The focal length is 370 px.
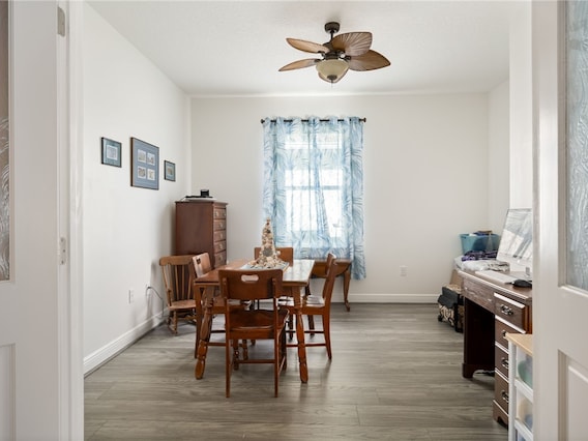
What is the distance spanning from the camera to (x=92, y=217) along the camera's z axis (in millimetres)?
3028

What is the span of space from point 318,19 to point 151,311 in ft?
10.9

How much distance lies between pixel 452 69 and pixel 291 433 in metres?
4.09

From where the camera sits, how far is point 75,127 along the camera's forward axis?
134cm

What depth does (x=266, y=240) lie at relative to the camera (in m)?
3.29

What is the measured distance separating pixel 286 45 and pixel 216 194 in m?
2.35

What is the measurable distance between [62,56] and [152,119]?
3047mm

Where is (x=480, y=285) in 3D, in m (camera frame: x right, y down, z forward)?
(1.17, 0.40, 2.32)

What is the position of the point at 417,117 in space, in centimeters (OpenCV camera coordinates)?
(171, -142, 512)

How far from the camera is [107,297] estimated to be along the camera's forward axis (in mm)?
3225

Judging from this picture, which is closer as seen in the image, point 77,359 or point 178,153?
point 77,359

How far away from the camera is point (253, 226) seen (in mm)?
5268

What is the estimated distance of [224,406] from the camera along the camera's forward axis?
7.75 feet

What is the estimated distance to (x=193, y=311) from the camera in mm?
4231

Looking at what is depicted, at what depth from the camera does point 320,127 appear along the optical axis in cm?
512

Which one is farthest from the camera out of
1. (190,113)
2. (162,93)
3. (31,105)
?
(190,113)

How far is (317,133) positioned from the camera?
512 cm

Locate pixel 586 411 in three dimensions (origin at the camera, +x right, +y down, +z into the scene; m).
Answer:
(0.67, 0.44, 0.85)

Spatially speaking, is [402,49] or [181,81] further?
[181,81]

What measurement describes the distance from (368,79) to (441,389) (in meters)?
3.53

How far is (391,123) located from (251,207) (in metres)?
2.28

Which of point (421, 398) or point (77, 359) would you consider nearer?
point (77, 359)

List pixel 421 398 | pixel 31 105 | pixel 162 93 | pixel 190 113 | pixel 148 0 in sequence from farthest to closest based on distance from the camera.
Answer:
1. pixel 190 113
2. pixel 162 93
3. pixel 148 0
4. pixel 421 398
5. pixel 31 105
